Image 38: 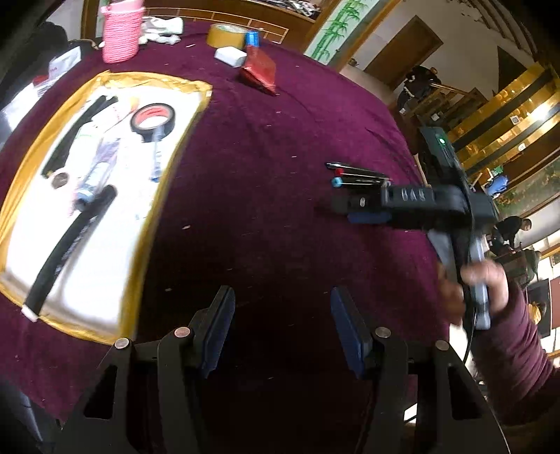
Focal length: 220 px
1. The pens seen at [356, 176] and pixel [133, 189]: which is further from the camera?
pens seen at [356, 176]
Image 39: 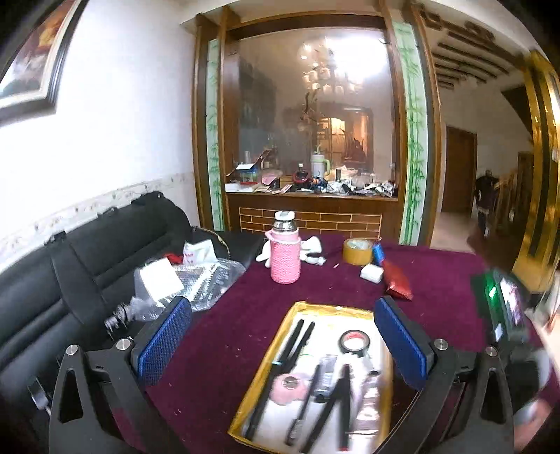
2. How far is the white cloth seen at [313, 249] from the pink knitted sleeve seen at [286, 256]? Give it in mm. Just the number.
192
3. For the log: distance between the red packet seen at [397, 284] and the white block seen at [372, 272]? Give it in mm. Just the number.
90
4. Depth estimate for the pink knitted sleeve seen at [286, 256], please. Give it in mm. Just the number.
525
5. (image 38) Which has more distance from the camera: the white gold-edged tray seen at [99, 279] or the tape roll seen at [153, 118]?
tape roll
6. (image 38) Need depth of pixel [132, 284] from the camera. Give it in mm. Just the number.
124
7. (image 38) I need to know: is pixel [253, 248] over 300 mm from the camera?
no
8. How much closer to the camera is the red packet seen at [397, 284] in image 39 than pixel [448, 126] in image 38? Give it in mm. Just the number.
1675
